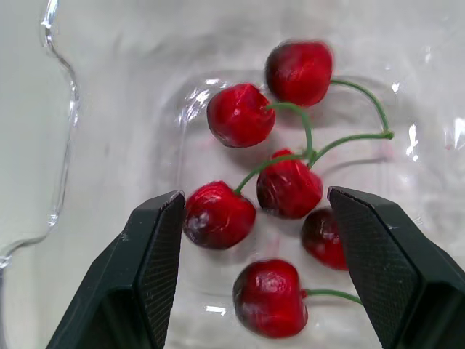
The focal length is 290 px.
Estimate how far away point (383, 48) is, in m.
0.153
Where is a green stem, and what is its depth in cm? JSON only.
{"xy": [310, 292], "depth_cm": 13.0}
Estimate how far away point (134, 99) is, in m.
0.158
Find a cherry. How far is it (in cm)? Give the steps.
Position in the image: (240, 121)
Edge pixels: (211, 132), (268, 101)
Span in the image = sqrt((268 - 211)^2 + (132 - 101)^2) = 65 px
Actual span: about 2.9 cm
Depth = focal length * actual span / span in the image = 290 * 2.9 / 65 = 12.9 cm
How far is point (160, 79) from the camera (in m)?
0.159
